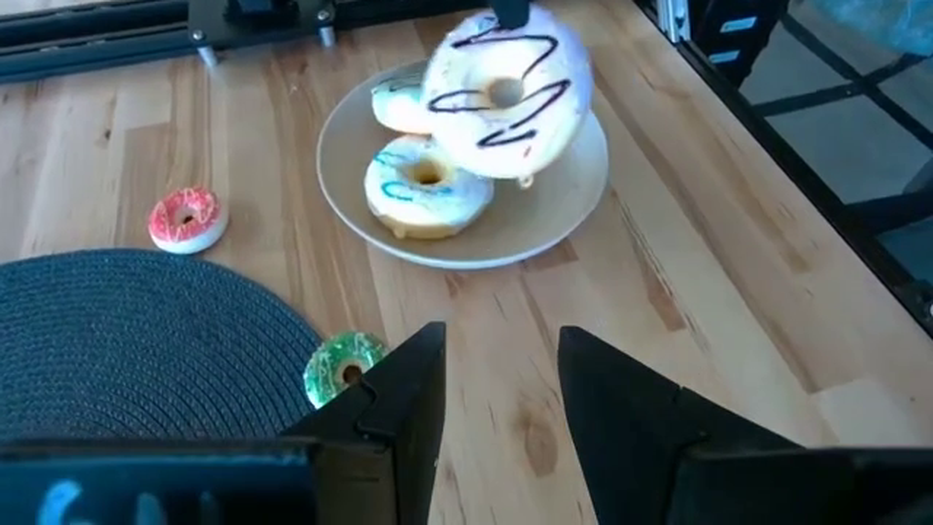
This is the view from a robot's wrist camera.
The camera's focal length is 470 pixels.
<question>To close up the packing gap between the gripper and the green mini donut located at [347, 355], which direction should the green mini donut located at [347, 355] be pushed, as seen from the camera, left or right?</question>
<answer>right</answer>
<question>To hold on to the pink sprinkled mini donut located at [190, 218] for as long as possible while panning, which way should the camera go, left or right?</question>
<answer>left</answer>
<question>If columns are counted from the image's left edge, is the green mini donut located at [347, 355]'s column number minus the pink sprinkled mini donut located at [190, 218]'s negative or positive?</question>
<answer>positive</answer>
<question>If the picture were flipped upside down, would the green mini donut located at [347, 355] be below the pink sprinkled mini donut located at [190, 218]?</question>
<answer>no</answer>
